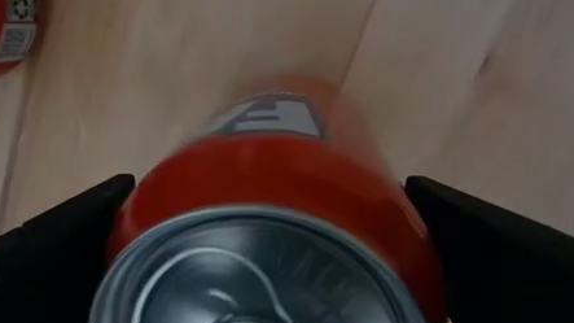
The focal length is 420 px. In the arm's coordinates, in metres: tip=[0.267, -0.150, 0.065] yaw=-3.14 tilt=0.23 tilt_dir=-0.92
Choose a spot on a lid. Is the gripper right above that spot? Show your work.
Lid: at (245, 279)
Where the gripper would land: (273, 196)
Gap right in the picture ~ -0.002 m
Gap up in the picture ~ -0.001 m
Picture right, in the arm's axes = (cos(yaw), sin(yaw)) = (cos(-3.14), sin(-3.14)) = (-1.000, -0.002)
Picture up, in the arm's axes = (-sin(yaw), cos(yaw)) = (0.002, -1.000)
Move = gap right * picture right + gap up * picture up = -0.002 * (-1.000, -0.002) + (-0.001) * (0.002, -1.000) = (0.002, 0.001) m
Target = tip + move = (0.267, -0.150) + (0.002, 0.001) = (0.269, -0.149) m
Distance to move = sqrt(0.002**2 + 0.001**2) = 0.002 m
Lined up (within 0.02 m)? 0.002 < 0.02, so yes
